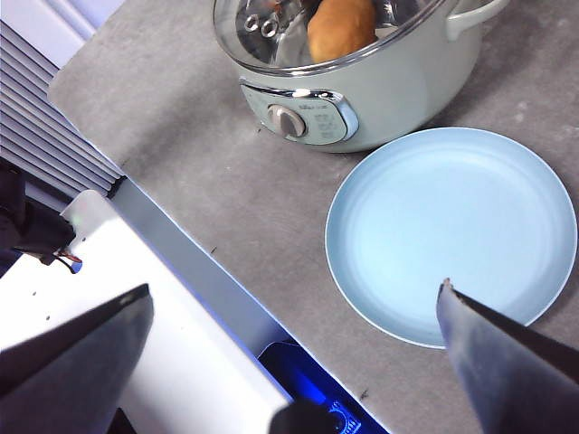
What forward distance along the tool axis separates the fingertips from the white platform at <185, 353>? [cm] About 22.4 centimeters, forward only.
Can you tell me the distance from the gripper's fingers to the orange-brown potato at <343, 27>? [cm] Looks like 32.3 centimeters.
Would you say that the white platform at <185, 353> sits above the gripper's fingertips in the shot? No.
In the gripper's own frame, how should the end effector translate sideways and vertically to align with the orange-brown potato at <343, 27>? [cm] It's 4.4 centimeters right and 9.8 centimeters up in the gripper's frame.
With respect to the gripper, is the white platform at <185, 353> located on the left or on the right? That's left.
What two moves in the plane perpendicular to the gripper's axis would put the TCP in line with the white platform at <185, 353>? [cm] To line the gripper up with the white platform at <185, 353> in its own frame, it should move 11.3 centimeters left and 21.0 centimeters down.
